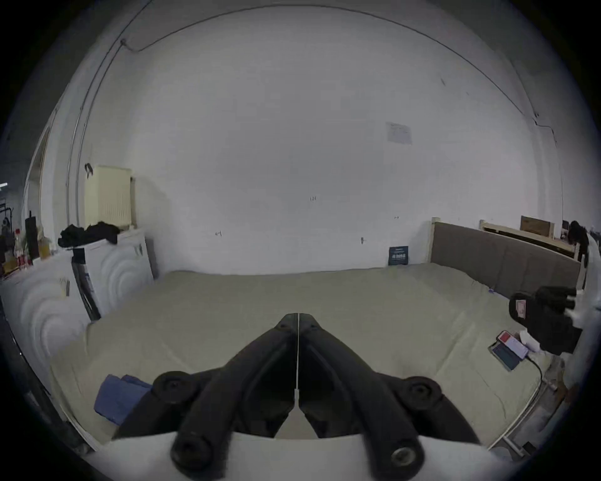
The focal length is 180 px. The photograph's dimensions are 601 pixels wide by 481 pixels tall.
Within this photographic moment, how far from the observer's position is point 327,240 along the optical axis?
46.55 inches

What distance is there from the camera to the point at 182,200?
3.553 ft

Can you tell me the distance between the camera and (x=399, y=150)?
1078 mm

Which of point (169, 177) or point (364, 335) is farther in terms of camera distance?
point (169, 177)

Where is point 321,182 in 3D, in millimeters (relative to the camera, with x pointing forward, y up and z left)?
(1108, 381, -132)

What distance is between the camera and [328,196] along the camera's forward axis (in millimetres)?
1127

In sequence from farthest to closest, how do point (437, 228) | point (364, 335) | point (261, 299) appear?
point (437, 228)
point (261, 299)
point (364, 335)

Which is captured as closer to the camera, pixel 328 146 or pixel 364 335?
pixel 364 335

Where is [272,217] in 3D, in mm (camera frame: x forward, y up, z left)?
(1136, 156, 187)

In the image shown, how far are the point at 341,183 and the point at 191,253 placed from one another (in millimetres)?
1184

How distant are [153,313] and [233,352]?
480 millimetres

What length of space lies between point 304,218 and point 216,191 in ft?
2.046

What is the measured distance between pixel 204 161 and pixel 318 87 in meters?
0.968

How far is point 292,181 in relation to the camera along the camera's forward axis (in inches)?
43.27

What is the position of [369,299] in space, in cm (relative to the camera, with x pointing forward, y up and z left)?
(74.3, -26.5, -31.3)

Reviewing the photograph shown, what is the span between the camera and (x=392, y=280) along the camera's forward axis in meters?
0.902

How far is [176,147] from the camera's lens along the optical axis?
0.997 m

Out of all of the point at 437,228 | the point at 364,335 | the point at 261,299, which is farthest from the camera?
the point at 437,228

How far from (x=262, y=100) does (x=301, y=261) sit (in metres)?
1.174

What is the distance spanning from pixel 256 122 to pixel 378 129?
0.867 meters

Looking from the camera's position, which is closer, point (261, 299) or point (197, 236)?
point (261, 299)

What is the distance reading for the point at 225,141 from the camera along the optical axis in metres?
1.021

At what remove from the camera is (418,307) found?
61.3cm
